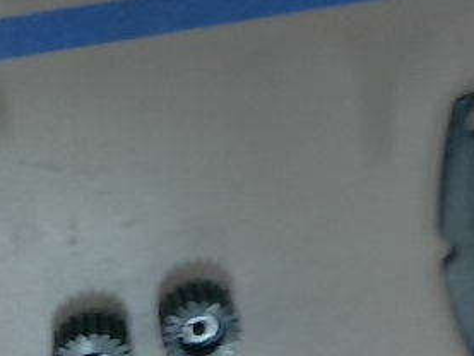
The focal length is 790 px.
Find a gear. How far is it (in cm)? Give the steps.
Pixel: (201, 324)
Edges: (161, 335), (235, 311)
Apparent size = sqrt((235 - 161)^2 + (335 - 311)^2) = 78 px
True size: about 2.1 cm
Distance from the camera = focal length * true size / apparent size = 790 * 2.1 / 78 = 21.3 cm
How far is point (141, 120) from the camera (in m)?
0.199
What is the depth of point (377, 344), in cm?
23.5
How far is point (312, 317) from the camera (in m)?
0.228
